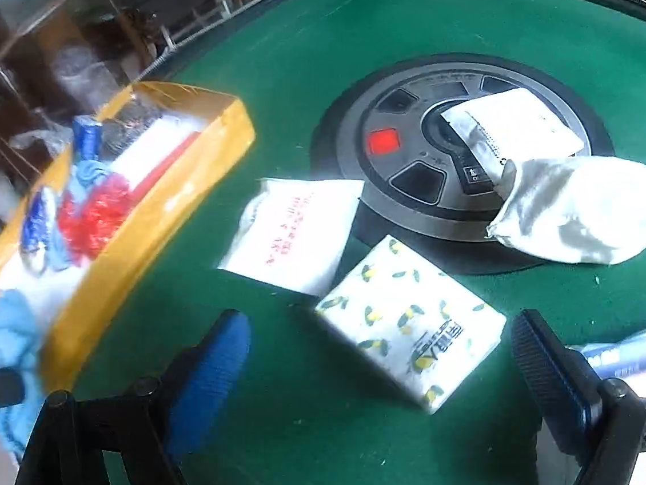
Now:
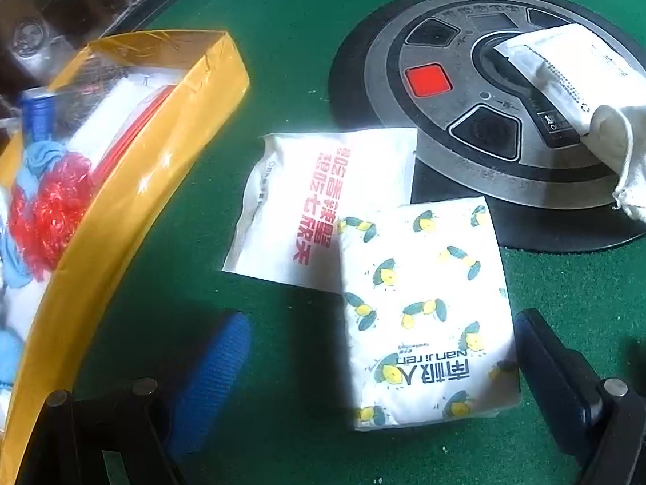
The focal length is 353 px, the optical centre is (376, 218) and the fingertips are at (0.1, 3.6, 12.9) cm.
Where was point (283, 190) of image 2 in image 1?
[266, 218]
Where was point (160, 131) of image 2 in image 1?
[186, 166]
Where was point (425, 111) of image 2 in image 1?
[374, 166]
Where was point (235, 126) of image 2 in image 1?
[241, 167]
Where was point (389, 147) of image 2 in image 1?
[342, 193]
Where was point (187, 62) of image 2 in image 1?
[209, 114]
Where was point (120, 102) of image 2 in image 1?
[156, 137]
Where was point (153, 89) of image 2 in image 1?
[182, 131]
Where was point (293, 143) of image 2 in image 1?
[278, 186]
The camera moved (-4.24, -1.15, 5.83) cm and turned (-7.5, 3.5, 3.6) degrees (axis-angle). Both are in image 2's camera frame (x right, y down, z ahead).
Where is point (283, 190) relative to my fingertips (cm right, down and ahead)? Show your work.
In image 1: (266, 218)
Lens distortion: too large to triangulate
Depth by eye: about 15.1 cm
Right of the camera = (x - centre x) * depth / focal length = (283 - 376) * 15.1 / 353 = -4.0 cm
Down from the camera = (y - centre y) * depth / focal length = (190 - 218) * 15.1 / 353 = -1.2 cm
From the fingertips = (right, down, depth) - fingertips = (-4.0, -1.2, 15.1) - (0.1, 3.6, 12.9) = (-4.1, -4.8, 2.2) cm
Would closing now pinch that exact spot? no
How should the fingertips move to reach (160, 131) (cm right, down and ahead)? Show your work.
In image 1: (186, 166)
Lens distortion: too large to triangulate
Depth by eye: about 14.5 cm
Right of the camera: about -10.6 cm
Down from the camera: about -4.3 cm
From the fingertips = (right, down, depth) - fingertips = (-10.6, -4.3, 14.5) - (0.1, 3.6, 12.9) = (-10.7, -7.9, 1.6) cm
Would closing now pinch that exact spot? no
